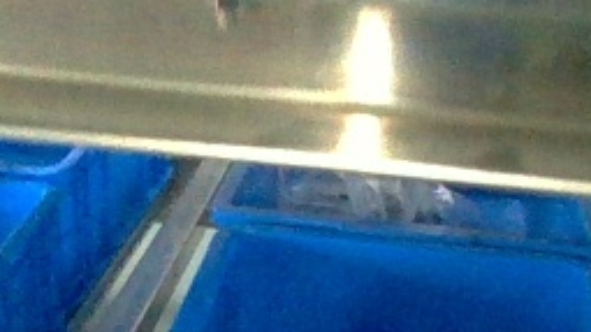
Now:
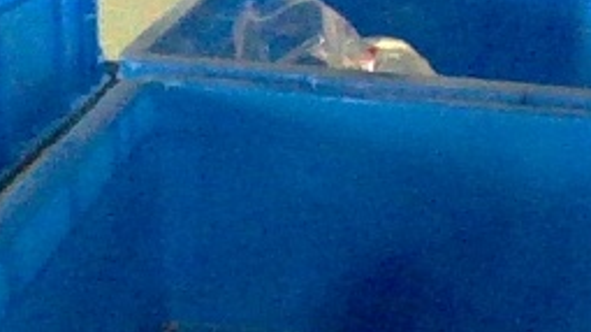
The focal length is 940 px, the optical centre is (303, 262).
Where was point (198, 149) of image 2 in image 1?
[264, 270]
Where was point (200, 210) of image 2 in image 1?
[265, 307]
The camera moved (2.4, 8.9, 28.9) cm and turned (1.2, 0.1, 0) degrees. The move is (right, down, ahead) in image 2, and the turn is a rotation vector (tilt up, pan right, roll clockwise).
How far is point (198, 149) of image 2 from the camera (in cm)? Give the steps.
In image 1: (264, 270)
Lens distortion: small
Corrected for the turn = (264, 270) rotated by (-1.2, -0.1, 0) degrees = (262, 290)
Shift in y = 290 - 149 = 141 px
Pixels from centre = 290 - 262 = 28 px
Depth = (focal length × move down - pixels from centre × move ahead) / shift = (940 × 8.9 - 28 × 28.9) / 141 = (8366 - 809.2) / 141 = 7556.8 / 141 = 53.6 cm
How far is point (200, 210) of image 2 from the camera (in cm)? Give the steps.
In image 1: (265, 307)
Lens distortion: small
Corrected for the turn = (265, 307) rotated by (-1.2, -0.1, 0) degrees = (263, 327)
Shift in y = 327 - 210 = 117 px
Pixels from centre = 327 - 262 = 65 px
Depth = (focal length × move down - pixels from centre × move ahead) / shift = (940 × 8.9 - 65 × 28.9) / 117 = (8366 - 1878.5) / 117 = 6487.5 / 117 = 55.4 cm
